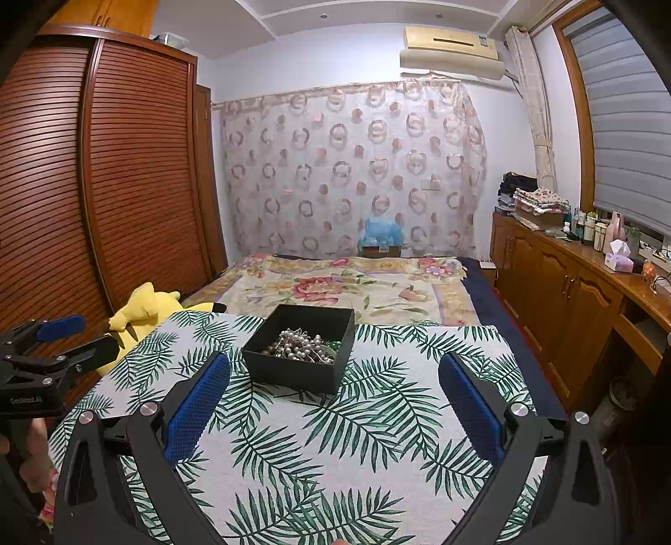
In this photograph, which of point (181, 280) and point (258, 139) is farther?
point (258, 139)

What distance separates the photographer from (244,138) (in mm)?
1996

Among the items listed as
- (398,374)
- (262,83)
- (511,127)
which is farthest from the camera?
(262,83)

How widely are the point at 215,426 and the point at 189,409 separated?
0.821ft

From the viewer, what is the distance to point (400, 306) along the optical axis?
3.478 ft

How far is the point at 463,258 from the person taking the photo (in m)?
1.45

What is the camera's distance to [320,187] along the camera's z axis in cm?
208.7

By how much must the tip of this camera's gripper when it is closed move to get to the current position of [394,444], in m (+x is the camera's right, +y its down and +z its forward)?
(0.064, 0.139, 0.107)

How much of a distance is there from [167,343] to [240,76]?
8.420ft

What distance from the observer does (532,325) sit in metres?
1.29

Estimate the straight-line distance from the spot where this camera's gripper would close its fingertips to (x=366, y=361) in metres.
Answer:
0.25

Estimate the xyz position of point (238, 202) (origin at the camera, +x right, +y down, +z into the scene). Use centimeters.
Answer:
(-90.9, -75.9, 225.2)

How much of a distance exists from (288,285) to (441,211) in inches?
56.14

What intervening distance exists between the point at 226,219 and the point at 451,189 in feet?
6.82

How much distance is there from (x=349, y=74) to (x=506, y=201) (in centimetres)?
167.0

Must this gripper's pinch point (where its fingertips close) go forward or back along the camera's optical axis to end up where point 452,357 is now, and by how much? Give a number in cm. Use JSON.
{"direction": "back", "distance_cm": 3.0}

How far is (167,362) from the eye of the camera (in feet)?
1.21

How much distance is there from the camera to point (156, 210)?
989 millimetres

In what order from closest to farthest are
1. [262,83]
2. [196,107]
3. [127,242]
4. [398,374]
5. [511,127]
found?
[398,374], [127,242], [196,107], [511,127], [262,83]

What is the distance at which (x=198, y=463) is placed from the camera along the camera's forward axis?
209 mm

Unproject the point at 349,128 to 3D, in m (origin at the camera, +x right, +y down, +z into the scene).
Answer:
(0.127, -1.260, 1.848)

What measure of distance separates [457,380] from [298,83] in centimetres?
246.5

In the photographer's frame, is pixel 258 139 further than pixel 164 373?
Yes

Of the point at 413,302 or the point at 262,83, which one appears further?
the point at 262,83

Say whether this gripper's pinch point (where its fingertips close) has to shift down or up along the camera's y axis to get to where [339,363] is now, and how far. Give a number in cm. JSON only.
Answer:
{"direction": "down", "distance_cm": 6.5}

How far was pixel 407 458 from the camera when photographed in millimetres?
217

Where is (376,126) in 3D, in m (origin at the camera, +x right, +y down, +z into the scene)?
(0.341, -1.269, 1.805)
